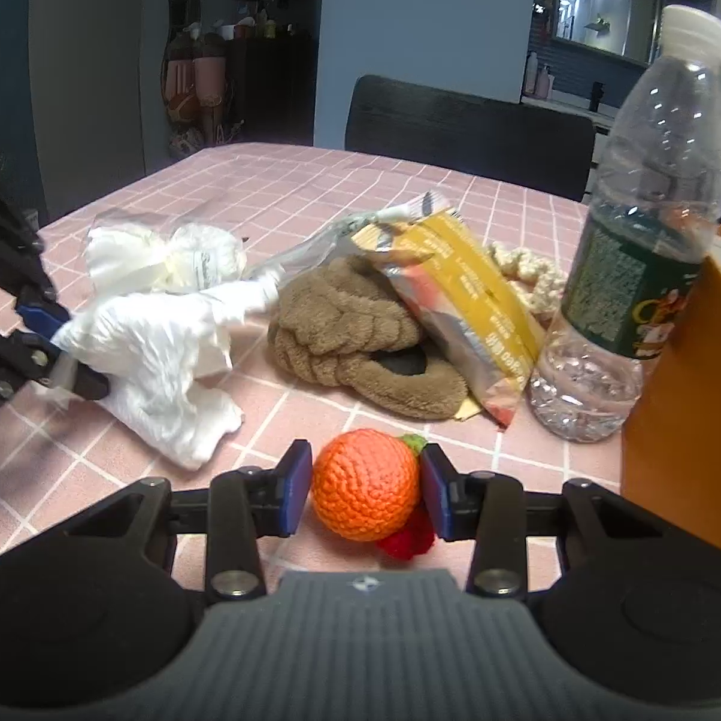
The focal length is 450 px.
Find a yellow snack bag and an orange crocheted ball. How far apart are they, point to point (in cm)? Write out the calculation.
Yellow snack bag: pixel (436, 265), depth: about 22.3 cm
Orange crocheted ball: pixel (366, 473), depth: about 12.8 cm
Gap in the image plane: about 8.5 cm
Depth gap = 22.3 - 12.8 = 9.5 cm
Distance = sqrt(gap in the image plane^2 + depth gap^2) = sqrt(8.5^2 + 9.5^2) = 12.7 cm
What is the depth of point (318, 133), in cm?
197.8
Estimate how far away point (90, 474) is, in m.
0.182
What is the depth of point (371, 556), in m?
0.168
